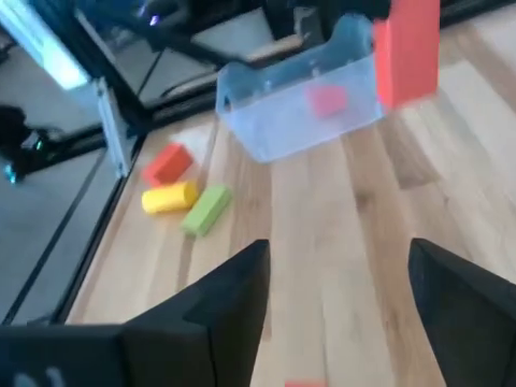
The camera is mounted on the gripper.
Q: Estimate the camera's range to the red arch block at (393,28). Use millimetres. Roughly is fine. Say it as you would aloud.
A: one hundred sixty-seven millimetres
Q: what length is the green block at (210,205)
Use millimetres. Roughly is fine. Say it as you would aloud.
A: sixty-two millimetres
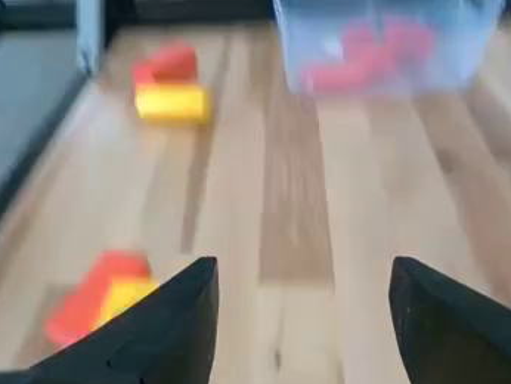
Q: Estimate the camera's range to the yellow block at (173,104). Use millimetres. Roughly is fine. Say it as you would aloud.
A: four hundred thirteen millimetres
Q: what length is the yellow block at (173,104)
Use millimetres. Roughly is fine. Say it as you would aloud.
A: sixty-five millimetres
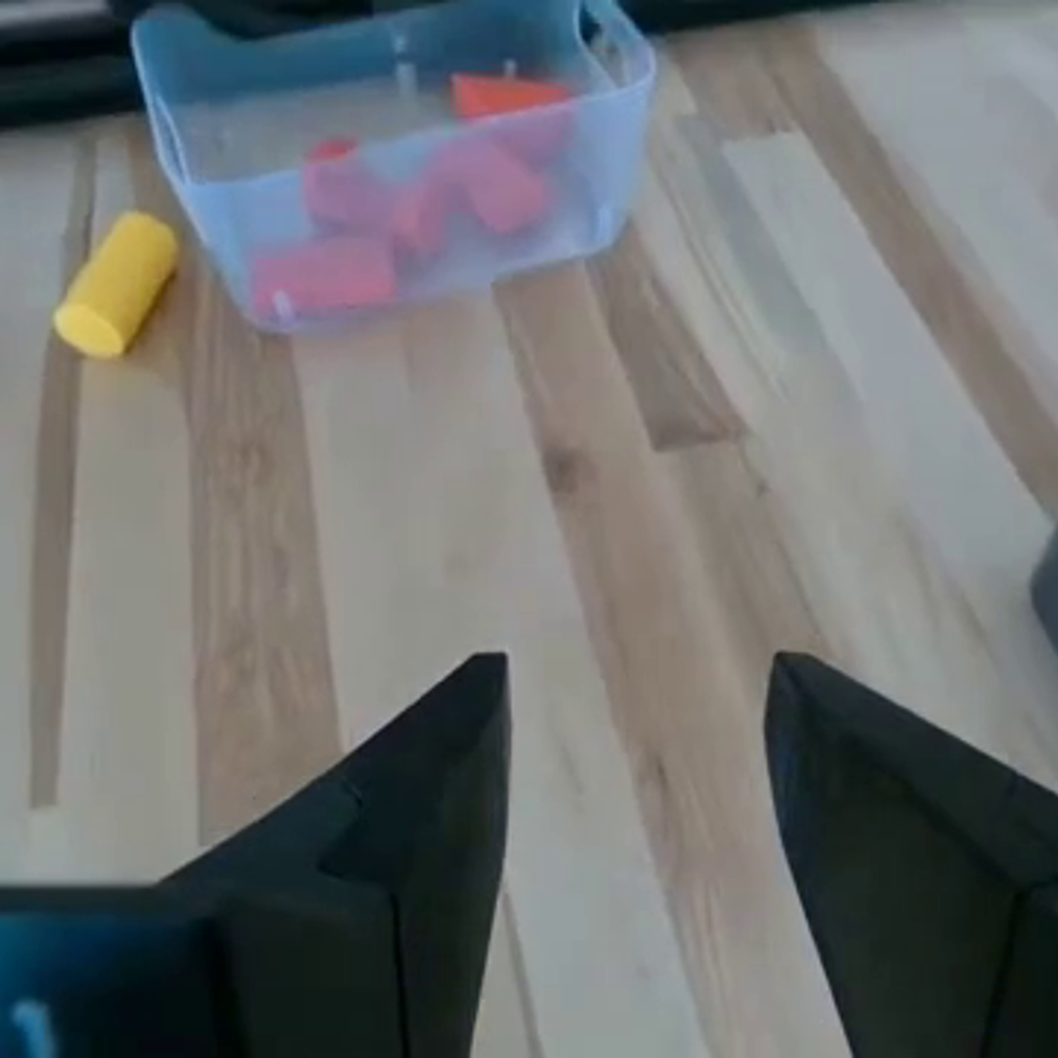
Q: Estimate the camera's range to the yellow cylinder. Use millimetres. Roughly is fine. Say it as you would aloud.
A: three hundred ninety-nine millimetres
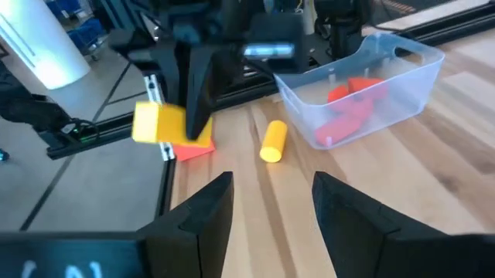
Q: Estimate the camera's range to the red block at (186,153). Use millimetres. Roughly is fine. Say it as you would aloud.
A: four hundred one millimetres
